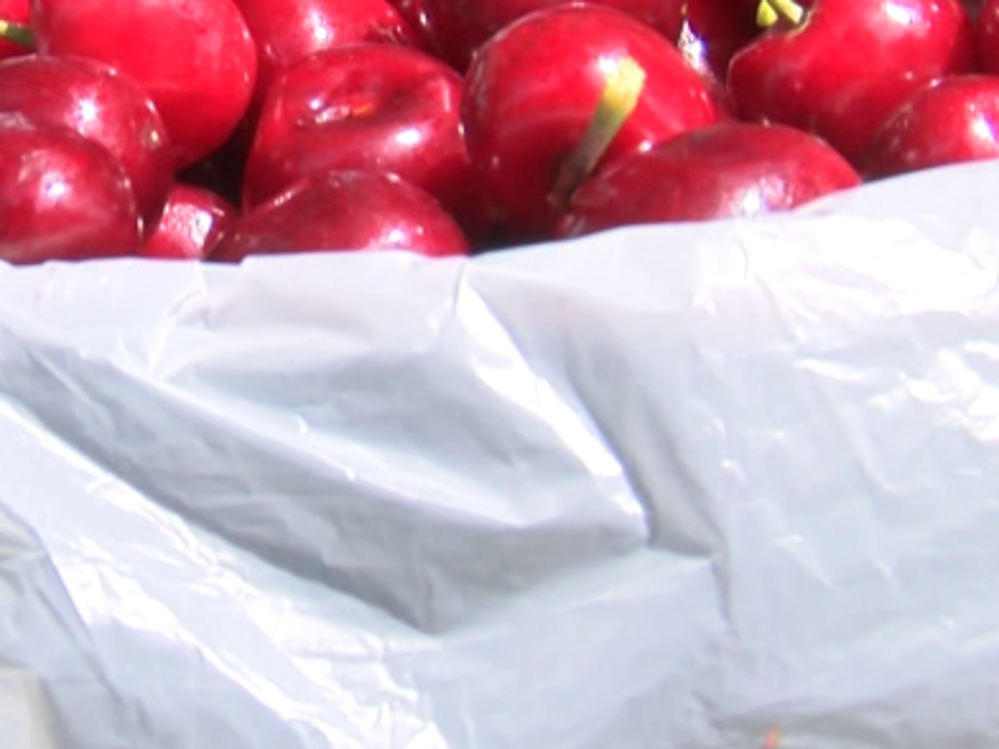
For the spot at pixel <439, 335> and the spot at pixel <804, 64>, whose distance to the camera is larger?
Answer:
spot at pixel <804, 64>
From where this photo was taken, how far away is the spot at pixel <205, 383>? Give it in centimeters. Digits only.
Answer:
28.8
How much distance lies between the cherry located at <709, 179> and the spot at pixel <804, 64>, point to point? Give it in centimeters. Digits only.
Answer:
3.8
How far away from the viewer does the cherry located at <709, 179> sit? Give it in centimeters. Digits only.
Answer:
30.6
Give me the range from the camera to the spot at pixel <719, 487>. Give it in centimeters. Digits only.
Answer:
28.0
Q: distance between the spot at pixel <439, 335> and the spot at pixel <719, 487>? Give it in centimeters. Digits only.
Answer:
2.7
